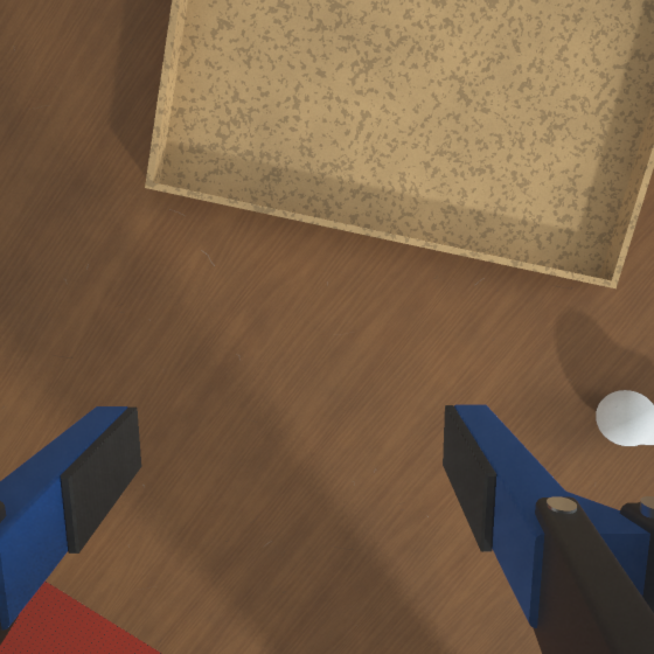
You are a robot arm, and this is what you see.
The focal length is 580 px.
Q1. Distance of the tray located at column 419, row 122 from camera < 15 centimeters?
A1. no

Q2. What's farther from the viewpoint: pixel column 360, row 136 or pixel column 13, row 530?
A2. pixel column 360, row 136

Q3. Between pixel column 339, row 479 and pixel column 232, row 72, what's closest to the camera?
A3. pixel column 232, row 72

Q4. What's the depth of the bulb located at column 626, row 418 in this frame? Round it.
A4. 29 centimeters

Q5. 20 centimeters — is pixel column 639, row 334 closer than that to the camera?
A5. no

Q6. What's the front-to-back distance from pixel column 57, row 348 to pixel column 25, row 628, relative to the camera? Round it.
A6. 84 centimeters

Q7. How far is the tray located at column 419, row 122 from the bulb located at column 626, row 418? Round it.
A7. 18 centimeters

